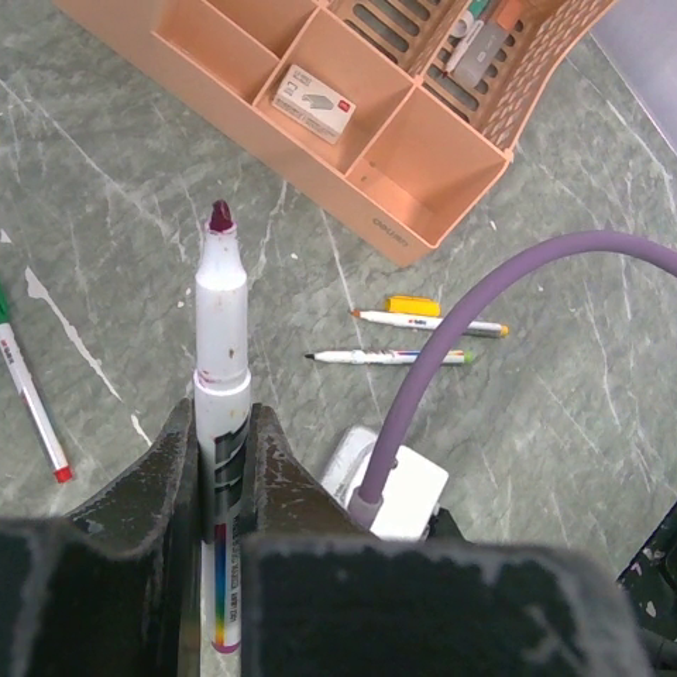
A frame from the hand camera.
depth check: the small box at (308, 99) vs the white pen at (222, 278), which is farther the small box
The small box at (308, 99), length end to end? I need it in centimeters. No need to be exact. 5 centimeters
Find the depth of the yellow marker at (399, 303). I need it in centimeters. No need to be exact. 45 centimeters
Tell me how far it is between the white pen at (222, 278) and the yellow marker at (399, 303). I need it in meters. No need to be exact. 0.38 meters
